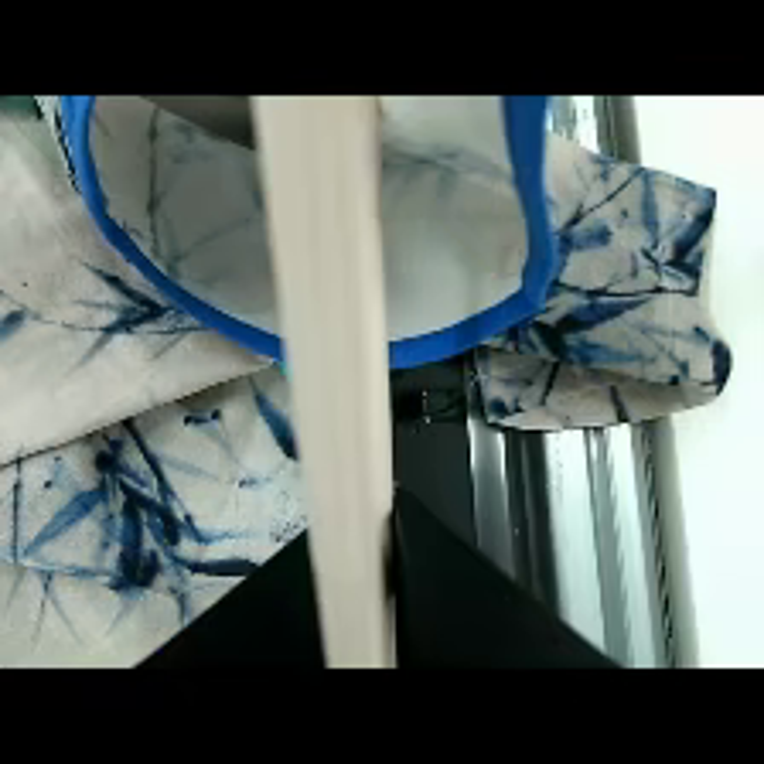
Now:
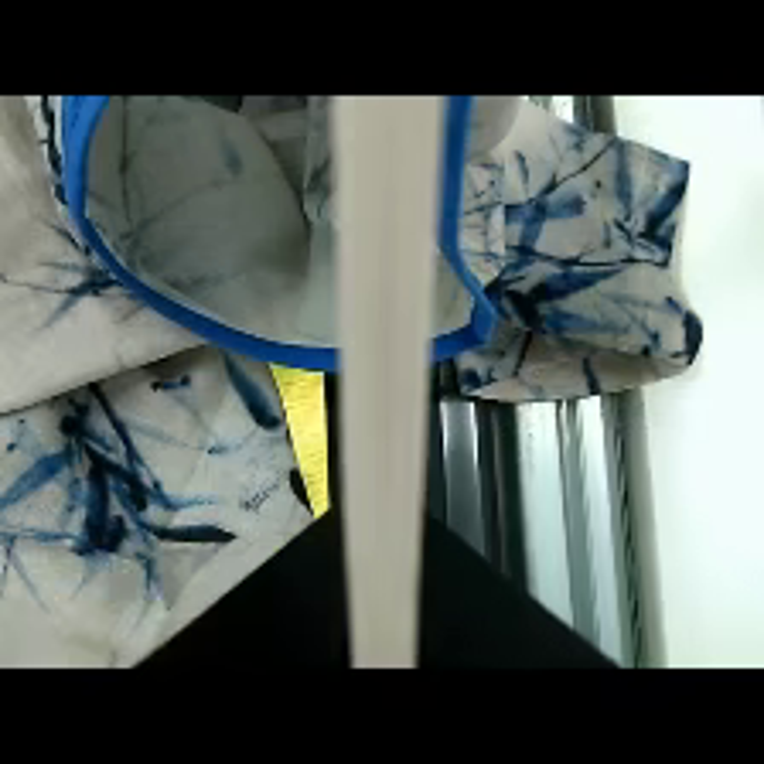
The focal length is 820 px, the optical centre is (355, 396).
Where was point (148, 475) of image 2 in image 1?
[181, 509]
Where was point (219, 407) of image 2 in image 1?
[250, 440]
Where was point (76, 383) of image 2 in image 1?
[110, 420]
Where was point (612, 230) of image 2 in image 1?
[639, 259]
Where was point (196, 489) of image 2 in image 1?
[227, 522]
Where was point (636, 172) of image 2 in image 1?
[662, 200]
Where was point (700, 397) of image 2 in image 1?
[730, 424]
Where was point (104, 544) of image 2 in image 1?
[138, 578]
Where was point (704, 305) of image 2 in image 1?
[732, 331]
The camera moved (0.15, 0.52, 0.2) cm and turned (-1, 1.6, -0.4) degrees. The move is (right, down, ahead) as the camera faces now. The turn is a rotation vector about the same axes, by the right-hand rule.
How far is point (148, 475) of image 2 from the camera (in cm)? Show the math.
In image 1: (181, 509)
Lens distortion: small
Without the rotation = (181, 509) rotated by (1, -1.6, 0.4) degrees = (157, 494)
Shift in y = 494 − 475 = 19 px
Pixels from centre = 494 − 396 = 98 px
Depth = (focal length × move down − pixels from centre × move ahead) ÷ shift = (820 × 0.52 − 98 × 0.2) ÷ 19 = (426.4 − 19.6) ÷ 19 = 406.8 ÷ 19 = 21.4 cm
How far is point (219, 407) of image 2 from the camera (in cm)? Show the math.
In image 1: (250, 440)
Lens distortion: small
Without the rotation = (250, 440) rotated by (1, -1.6, 0.4) degrees = (226, 425)
Shift in y = 425 − 407 = 18 px
Pixels from centre = 425 − 396 = 29 px
Depth = (focal length × move down − pixels from centre × move ahead) ÷ shift = (820 × 0.52 − 29 × 0.2) ÷ 18 = (426.4 − 5.8) ÷ 18 = 420.6 ÷ 18 = 23.4 cm
